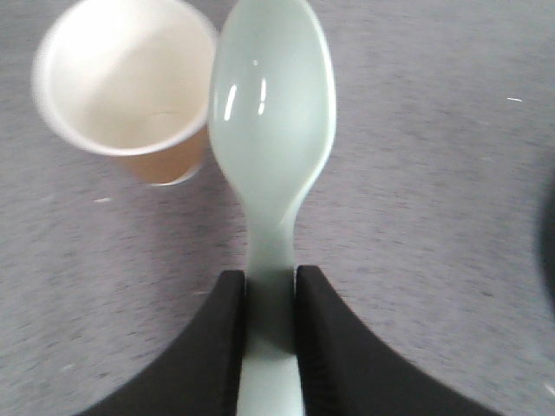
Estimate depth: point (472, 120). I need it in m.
The distance between the camera and point (472, 120) comes out to 0.366 meters.

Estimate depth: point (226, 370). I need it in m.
The distance between the camera and point (226, 370) comes out to 0.071 meters.

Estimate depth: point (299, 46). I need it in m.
The distance between the camera and point (299, 46) comes out to 0.131 meters.

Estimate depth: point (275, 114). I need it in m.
The distance between the camera and point (275, 114) comes out to 0.135 meters.

